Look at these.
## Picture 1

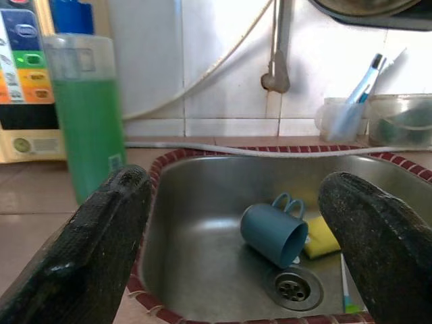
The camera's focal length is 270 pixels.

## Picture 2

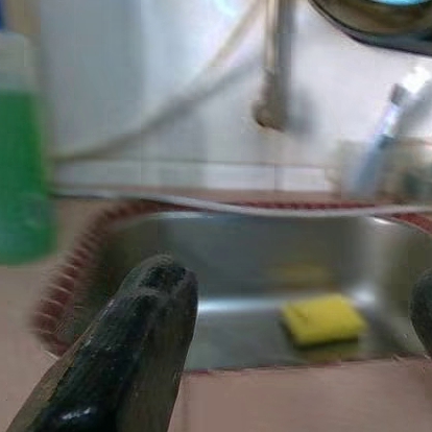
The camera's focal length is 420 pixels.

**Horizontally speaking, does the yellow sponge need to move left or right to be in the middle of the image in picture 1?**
Left

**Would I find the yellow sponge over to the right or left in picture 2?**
Right

